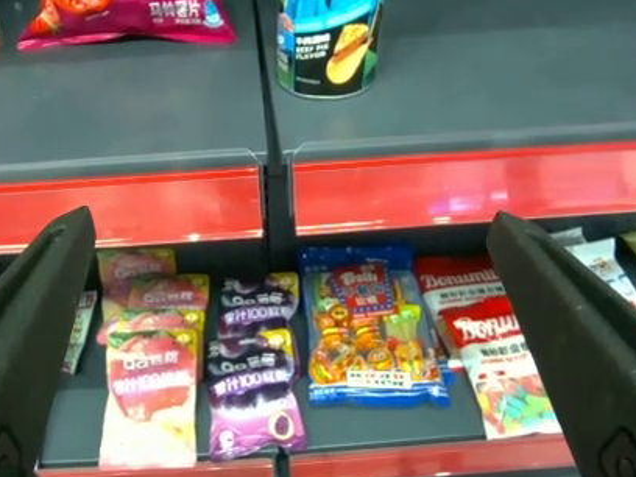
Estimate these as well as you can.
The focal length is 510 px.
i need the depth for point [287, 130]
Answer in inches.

11.7 inches

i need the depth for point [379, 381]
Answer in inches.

23.7 inches

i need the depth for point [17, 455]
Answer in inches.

3.0 inches

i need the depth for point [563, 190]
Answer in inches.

11.6 inches

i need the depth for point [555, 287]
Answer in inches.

4.1 inches

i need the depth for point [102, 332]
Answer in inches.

24.9 inches

